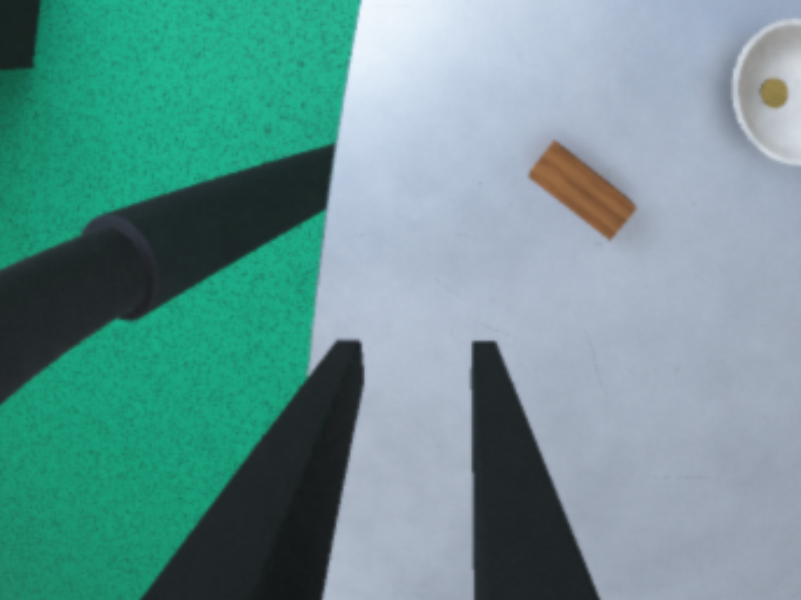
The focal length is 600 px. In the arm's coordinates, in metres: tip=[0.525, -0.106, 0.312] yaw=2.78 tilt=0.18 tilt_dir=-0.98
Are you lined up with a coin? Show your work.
Coin: pixel (774, 92)
Going straight down, the gripper lands at: (507, 178)
Gap right in the picture ≈ 0.171 m
Gap up in the picture ≈ 0.063 m
Picture right, in the arm's axes = (cos(yaw), sin(yaw)) = (cos(2.78), sin(2.78)) = (-0.935, 0.354)
Picture up, in the arm's axes = (-sin(yaw), cos(yaw)) = (-0.354, -0.935)
Move = gap right × picture right + gap up × picture up = 0.171 × (-0.935, 0.354) + 0.063 × (-0.354, -0.935) = (-0.182, 0.002) m
New position = tip + move = (0.525, -0.106) + (-0.182, 0.002) = (0.343, -0.104) m
Length of the move = √((-0.182)² + 0.002²) = 0.182 m
Lined up (within 0.02 m)? 0.182 ≥ 0.02, so no
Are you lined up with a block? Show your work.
Block: pixel (582, 190)
Going straight down, the gripper lands at: (507, 178)
Gap right in the picture ≈ 0.047 m
Gap up in the picture ≈ -0.002 m
Picture right, in the arm's axes = (cos(yaw), sin(yaw)) = (cos(2.78), sin(2.78)) = (-0.935, 0.354)
Picture up, in the arm's axes = (-sin(yaw), cos(yaw)) = (-0.354, -0.935)
Move = gap right × picture right + gap up × picture up = 0.047 × (-0.935, 0.354) + (-0.002) × (-0.354, -0.935) = (-0.043, 0.019) m
New position = tip + move = (0.525, -0.106) + (-0.043, 0.019) = (0.482, -0.087) m
Length of the move = √((-0.043)² + 0.019²) = 0.047 m
Lined up (within 0.02 m)? 0.047 ≥ 0.02, so no
